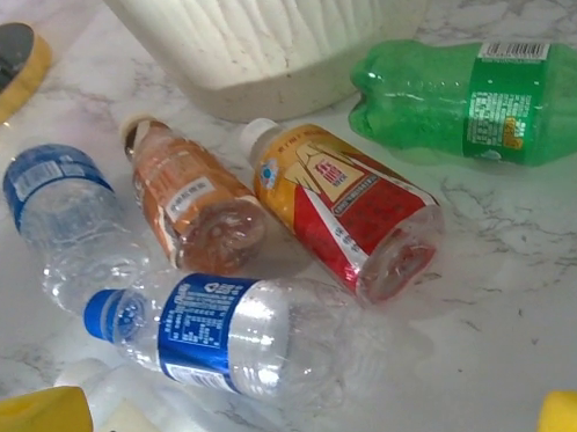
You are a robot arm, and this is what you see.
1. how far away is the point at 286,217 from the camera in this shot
approximately 236 mm
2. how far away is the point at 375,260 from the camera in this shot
approximately 197 mm
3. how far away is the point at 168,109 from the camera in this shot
approximately 390 mm
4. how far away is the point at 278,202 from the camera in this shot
approximately 240 mm
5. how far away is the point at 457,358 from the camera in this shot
approximately 214 mm
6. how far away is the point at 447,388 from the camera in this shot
approximately 208 mm
